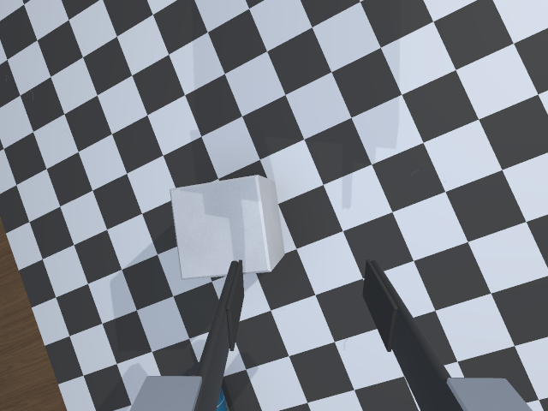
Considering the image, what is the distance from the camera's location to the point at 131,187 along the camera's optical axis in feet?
0.67

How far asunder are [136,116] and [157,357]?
0.17 metres

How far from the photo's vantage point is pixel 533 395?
0.515ft

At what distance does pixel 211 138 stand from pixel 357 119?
0.10 m

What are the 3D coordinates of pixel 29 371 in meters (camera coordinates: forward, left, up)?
(1.293, 1.135, -0.769)

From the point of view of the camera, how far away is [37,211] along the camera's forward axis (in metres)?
0.22

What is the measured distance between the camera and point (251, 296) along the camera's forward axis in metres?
0.19

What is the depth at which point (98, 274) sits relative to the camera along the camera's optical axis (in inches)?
8.24

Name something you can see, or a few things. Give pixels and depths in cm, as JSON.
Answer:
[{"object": "cube", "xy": [227, 227], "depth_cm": 13.9}]

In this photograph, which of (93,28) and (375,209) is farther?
(93,28)

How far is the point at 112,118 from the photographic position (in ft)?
0.67

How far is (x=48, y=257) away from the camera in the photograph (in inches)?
8.57

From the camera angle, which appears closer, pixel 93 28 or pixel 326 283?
pixel 326 283

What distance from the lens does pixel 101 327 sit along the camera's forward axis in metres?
0.21

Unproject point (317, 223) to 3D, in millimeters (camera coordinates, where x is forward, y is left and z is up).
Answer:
(178, -28, -11)

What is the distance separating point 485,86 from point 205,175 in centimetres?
17.8

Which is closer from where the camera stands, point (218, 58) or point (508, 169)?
point (508, 169)

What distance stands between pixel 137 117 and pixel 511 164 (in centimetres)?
24.0
